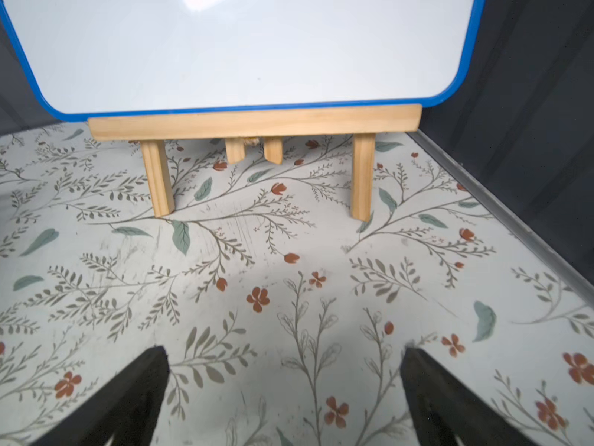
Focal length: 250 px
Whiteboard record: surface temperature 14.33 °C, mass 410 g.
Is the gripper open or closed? The gripper is open, with its two fingers spread apart.
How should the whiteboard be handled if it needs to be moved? Grip its edge gently and keep it level.
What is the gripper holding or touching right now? The gripper isn't holding anything, and there is only empty space between its fingers.
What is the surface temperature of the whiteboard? The whiteboard's surface temperature is 14.33 °C.
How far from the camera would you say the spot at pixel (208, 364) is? 15.8cm
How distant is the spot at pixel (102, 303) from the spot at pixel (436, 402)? 21.4cm
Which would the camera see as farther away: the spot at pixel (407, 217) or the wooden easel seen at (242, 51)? the spot at pixel (407, 217)
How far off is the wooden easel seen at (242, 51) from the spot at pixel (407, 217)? 17.9cm
